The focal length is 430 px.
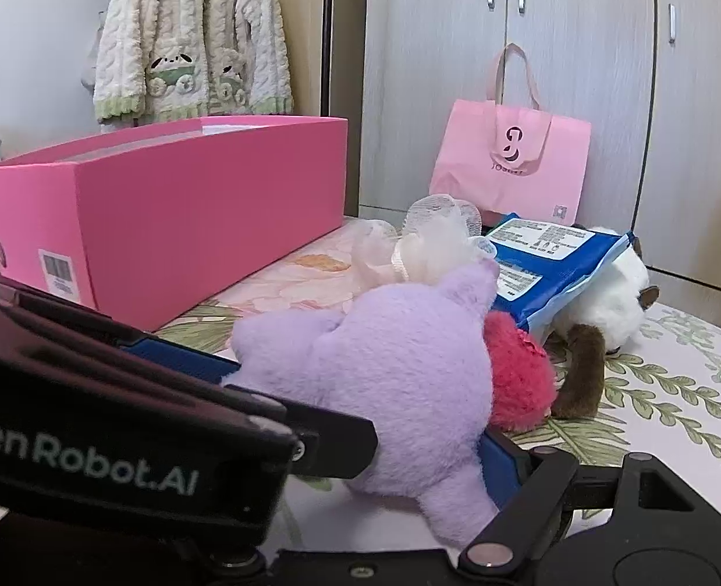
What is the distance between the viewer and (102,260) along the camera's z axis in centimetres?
19.9

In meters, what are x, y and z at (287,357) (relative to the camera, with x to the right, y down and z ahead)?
(-0.023, 0.020, 0.138)

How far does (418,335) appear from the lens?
127mm

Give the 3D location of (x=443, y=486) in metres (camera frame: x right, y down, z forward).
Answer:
(0.024, 0.055, 0.115)

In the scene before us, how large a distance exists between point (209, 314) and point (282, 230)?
107 mm

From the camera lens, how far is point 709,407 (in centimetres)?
19.5

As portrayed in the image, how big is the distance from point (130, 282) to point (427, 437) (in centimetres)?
18.7

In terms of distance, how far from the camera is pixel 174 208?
0.777 feet

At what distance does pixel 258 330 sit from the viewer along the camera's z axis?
0.160m

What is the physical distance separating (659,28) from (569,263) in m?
0.919

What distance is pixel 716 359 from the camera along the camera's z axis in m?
0.246

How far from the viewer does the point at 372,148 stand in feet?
3.529

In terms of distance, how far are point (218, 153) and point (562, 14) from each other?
91.0 cm

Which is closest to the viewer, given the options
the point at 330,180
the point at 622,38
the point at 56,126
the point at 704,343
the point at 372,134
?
the point at 704,343

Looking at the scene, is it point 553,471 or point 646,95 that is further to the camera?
point 646,95

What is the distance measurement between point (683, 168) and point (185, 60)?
1.188m

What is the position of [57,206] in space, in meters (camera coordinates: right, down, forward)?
(-0.159, -0.049, 0.185)

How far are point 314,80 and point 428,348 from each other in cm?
124.2

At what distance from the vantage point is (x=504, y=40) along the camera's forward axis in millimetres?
832

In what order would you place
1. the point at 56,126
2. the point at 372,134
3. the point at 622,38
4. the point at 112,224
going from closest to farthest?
1. the point at 112,224
2. the point at 622,38
3. the point at 372,134
4. the point at 56,126

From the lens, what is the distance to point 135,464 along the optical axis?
0.051 meters

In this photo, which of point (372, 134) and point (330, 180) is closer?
point (330, 180)

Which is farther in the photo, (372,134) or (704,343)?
(372,134)
